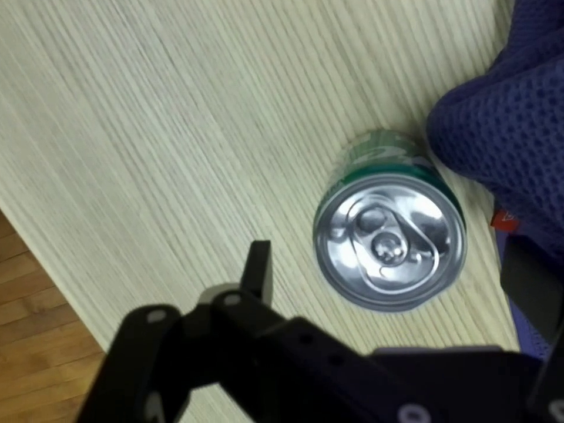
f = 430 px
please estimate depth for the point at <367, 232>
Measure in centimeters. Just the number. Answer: 15
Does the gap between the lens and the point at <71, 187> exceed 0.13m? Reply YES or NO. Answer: YES
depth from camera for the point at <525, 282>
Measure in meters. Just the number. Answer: 0.14
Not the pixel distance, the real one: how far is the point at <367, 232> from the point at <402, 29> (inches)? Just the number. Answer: 5
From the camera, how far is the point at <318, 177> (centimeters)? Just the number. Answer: 25
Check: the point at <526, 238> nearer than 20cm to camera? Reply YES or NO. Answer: YES
